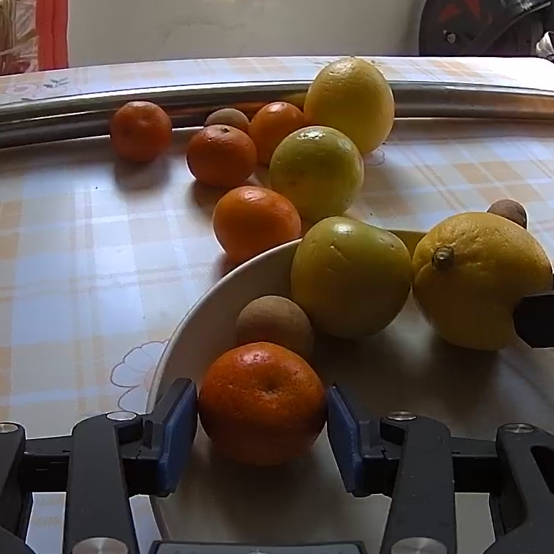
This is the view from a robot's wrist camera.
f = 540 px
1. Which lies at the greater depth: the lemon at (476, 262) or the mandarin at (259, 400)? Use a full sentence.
Depth comparison of the lemon at (476, 262) and the mandarin at (259, 400): the farther is the lemon.
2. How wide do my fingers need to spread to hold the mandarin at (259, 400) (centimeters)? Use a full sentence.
Side to side, the width of the mandarin at (259, 400) is about 3.3 cm.
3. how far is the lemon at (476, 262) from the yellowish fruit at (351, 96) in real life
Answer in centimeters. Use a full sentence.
The segment joining the yellowish fruit at (351, 96) and the lemon at (476, 262) has a length of 16.2 cm.
